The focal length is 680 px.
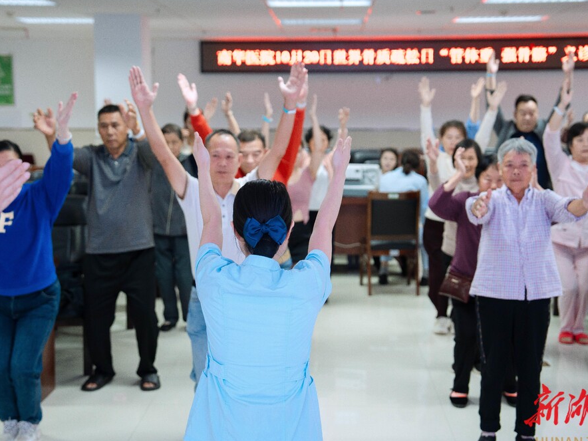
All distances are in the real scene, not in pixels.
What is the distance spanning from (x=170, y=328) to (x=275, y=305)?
380cm

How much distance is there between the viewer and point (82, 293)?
4.11 m

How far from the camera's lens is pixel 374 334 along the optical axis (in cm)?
525

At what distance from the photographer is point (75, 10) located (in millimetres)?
8476

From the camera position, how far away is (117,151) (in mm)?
3898

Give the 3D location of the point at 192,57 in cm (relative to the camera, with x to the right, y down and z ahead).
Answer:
(-171, -275, 1147)

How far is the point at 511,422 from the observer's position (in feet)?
11.5

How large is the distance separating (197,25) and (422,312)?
5892 millimetres

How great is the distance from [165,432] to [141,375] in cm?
77

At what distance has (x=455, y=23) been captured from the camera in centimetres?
985

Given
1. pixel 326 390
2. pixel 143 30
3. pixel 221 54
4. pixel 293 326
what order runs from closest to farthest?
1. pixel 293 326
2. pixel 326 390
3. pixel 143 30
4. pixel 221 54

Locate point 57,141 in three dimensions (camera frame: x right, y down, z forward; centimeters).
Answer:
(-105, -35, 302)

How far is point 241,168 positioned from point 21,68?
968 cm

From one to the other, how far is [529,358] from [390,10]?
6.44 metres

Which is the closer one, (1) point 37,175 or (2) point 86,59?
(1) point 37,175

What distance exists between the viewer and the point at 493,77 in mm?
5829

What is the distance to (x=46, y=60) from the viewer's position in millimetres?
11847

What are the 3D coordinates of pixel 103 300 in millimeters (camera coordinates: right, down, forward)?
(-1122, 470, 4010)

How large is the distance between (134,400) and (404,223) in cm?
370

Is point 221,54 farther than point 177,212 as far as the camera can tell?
Yes

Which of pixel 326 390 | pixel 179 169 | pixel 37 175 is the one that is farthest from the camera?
pixel 37 175

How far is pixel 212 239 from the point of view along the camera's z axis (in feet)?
6.27

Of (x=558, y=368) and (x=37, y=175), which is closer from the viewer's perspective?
(x=558, y=368)
